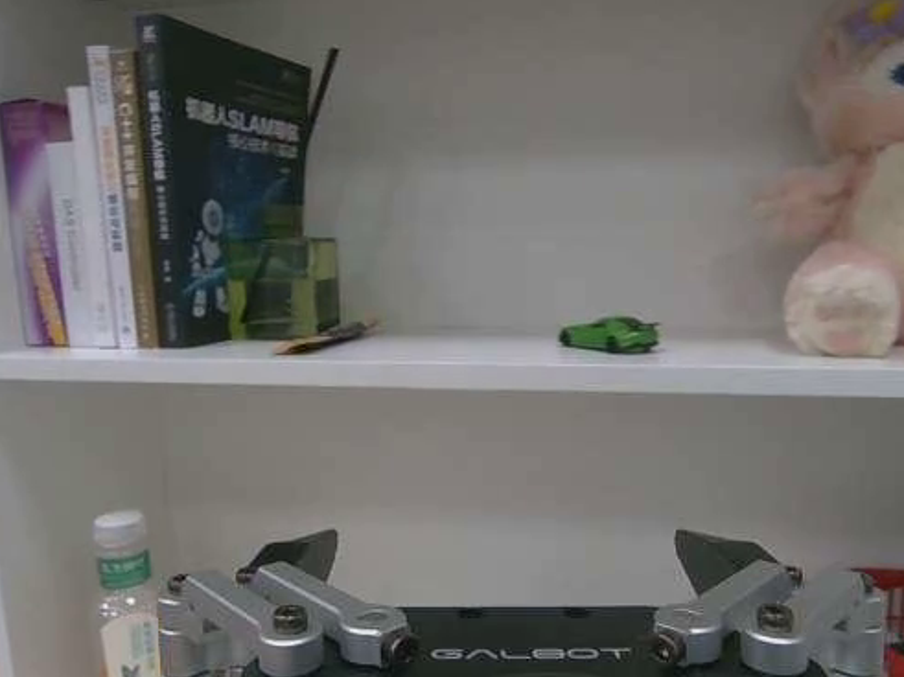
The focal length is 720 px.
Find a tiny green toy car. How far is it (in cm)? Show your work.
Pixel: (617, 332)
Edges: (560, 334), (658, 334)
Size in pixels = 658 - 560 = 98 px
Physical size ~ 7.5 cm
Depth = focal length * physical size / size in pixels = 720 * 7.5 / 98 = 55.1 cm
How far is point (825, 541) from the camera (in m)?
0.70
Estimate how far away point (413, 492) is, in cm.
77.5
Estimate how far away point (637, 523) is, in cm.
73.1
